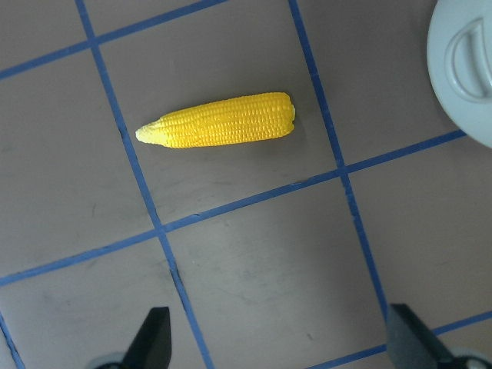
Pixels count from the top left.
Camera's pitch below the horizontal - 84°
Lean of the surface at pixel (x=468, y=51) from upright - 19°
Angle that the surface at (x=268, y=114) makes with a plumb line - 87°
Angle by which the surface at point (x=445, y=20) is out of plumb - 1°
